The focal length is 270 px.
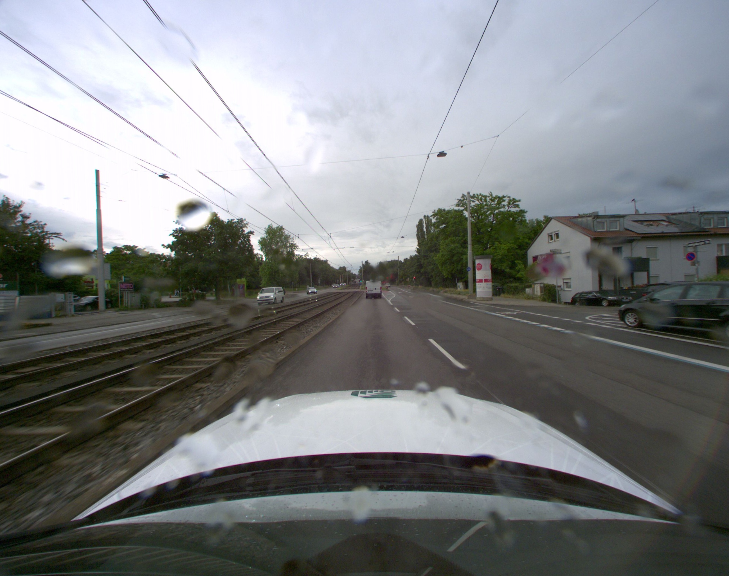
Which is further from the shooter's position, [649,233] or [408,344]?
[649,233]

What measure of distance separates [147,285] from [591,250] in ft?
158

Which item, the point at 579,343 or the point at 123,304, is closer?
the point at 579,343

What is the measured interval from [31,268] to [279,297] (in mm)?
27947

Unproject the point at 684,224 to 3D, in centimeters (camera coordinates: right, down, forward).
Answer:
(3099, -599, 2689)

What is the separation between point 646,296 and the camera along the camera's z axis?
913 centimetres

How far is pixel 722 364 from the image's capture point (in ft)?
17.0

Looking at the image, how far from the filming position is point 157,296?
107 feet

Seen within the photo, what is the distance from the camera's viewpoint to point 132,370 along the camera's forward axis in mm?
6060

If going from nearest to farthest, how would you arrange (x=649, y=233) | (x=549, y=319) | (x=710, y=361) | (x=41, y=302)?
(x=710, y=361)
(x=549, y=319)
(x=41, y=302)
(x=649, y=233)

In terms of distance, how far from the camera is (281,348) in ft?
23.4

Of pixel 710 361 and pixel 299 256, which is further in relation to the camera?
pixel 299 256

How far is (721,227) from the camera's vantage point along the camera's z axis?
86.5 feet

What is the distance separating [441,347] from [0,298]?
28.0 m

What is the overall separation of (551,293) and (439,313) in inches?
471

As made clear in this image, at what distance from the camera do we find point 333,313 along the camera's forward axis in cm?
1711

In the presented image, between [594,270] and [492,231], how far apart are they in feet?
44.5

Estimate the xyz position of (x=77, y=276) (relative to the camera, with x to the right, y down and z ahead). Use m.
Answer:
(-34.28, -1.14, 32.01)

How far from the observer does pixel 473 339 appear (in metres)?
8.07

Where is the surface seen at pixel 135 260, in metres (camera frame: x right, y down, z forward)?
(-61.78, -6.76, 71.85)

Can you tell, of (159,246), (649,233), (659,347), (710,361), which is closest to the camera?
(710,361)

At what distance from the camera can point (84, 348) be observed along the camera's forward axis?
8.29 metres

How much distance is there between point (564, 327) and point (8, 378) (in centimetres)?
1499
